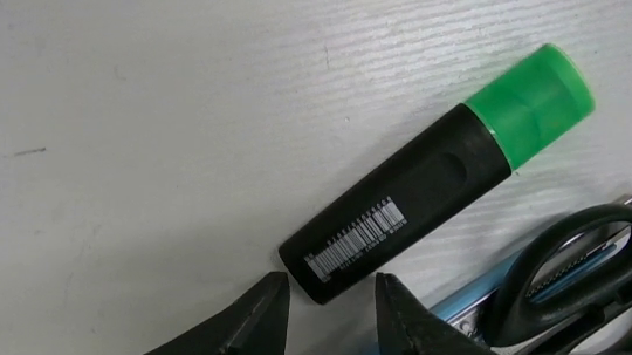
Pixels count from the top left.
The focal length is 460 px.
### Cropping slivers off the image's upper edge, which object is lost sooner, the green highlighter at column 471, row 149 or the black-handled scissors at column 624, row 280?
the green highlighter

### Is it false or true that the green highlighter at column 471, row 149 lies on the side of the black-handled scissors at column 624, row 280 opposite the left?
false

### In which direction, leftward or rightward from the camera, would a sideways sweep of the black-handled scissors at column 624, row 280 bring it into contact with the green highlighter at column 471, row 149?
leftward

